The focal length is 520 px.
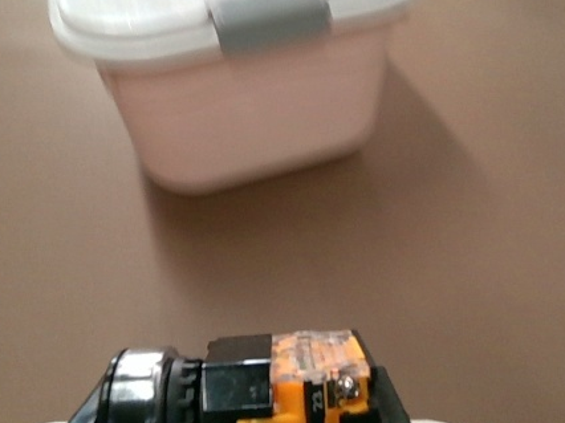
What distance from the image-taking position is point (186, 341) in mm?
322

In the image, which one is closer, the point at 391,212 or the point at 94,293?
the point at 94,293

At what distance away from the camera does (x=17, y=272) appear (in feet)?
1.192

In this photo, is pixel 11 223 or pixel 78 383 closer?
pixel 78 383

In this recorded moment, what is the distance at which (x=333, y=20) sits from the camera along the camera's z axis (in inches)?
11.29

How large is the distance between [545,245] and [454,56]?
0.788 feet

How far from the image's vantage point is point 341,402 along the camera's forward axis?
12.0 cm

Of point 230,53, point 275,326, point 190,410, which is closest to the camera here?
point 190,410

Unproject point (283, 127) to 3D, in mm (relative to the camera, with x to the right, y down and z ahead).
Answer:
(0, -59, 361)

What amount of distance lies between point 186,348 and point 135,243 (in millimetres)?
96

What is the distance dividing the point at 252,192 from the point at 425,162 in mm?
141

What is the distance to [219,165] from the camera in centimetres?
37.3

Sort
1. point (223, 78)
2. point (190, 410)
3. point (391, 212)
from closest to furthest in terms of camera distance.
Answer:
point (190, 410)
point (223, 78)
point (391, 212)

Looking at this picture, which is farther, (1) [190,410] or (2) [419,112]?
(2) [419,112]

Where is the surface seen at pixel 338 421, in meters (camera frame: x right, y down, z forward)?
(0.013, 0.048, 0.120)

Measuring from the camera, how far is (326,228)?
1.227ft

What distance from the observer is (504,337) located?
0.312m

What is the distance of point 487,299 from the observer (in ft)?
1.080

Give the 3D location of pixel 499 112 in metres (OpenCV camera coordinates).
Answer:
(0.192, -0.088, 0.451)

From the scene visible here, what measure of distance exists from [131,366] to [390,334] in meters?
0.216

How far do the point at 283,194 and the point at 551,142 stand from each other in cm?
22.7

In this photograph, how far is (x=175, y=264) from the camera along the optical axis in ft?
1.184

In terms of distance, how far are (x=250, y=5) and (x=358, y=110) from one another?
134 millimetres
